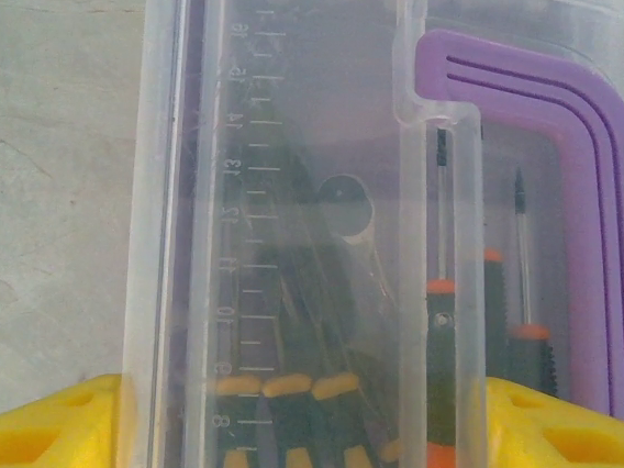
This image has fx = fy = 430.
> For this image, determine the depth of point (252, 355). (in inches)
Approximately 4.4 inches.
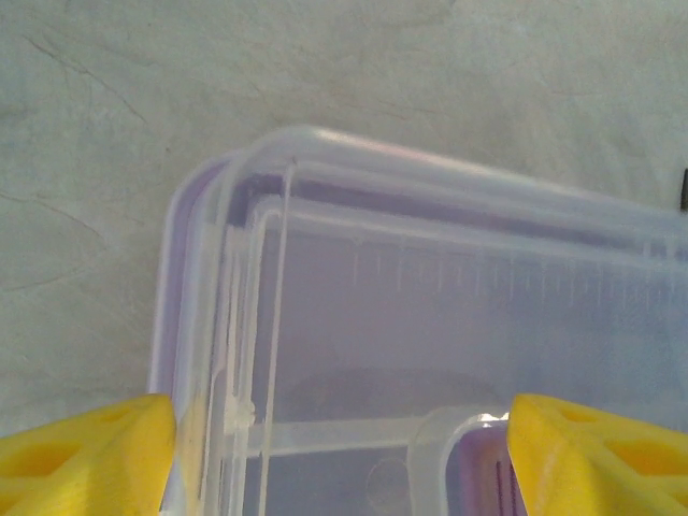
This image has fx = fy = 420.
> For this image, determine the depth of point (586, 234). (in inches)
Approximately 11.5 inches.
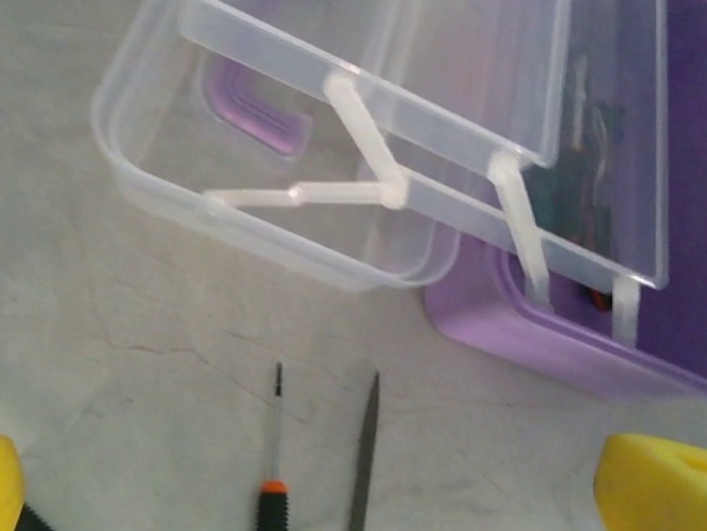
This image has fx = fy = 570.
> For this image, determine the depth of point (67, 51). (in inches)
Approximately 10.3 inches.
